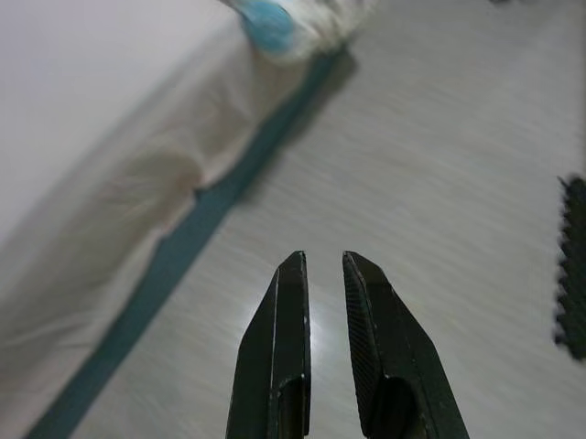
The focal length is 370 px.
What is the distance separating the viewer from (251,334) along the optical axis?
77 millimetres

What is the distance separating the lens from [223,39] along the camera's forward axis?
20.70 inches

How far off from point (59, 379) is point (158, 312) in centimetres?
27.9

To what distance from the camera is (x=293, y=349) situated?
0.07 m

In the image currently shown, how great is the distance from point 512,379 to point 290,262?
0.93m

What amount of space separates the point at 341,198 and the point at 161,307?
0.49 m

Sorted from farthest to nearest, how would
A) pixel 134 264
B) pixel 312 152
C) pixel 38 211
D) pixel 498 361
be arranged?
pixel 312 152 > pixel 498 361 > pixel 134 264 > pixel 38 211

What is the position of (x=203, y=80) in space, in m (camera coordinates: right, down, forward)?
(-0.125, -0.186, 0.516)

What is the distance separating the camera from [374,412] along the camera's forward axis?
71 mm

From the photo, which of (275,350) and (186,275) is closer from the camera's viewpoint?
(275,350)

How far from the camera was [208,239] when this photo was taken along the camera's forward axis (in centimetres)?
85.2

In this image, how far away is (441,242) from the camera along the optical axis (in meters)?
0.92

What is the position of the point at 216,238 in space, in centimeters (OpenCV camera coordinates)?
(-18.0, 5.3, 86.4)

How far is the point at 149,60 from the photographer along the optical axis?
462 millimetres

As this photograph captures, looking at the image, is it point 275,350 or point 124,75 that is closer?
point 275,350

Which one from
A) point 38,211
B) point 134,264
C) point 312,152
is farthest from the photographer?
point 312,152

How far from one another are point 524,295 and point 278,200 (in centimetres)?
63.2

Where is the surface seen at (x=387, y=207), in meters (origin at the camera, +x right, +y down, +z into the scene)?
(0.238, -0.020, 0.949)

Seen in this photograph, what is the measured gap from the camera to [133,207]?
511 mm

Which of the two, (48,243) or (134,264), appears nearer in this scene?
(48,243)

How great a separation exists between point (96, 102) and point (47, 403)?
40.9cm

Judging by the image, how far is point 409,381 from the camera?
65mm

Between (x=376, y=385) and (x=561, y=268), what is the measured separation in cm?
110.2
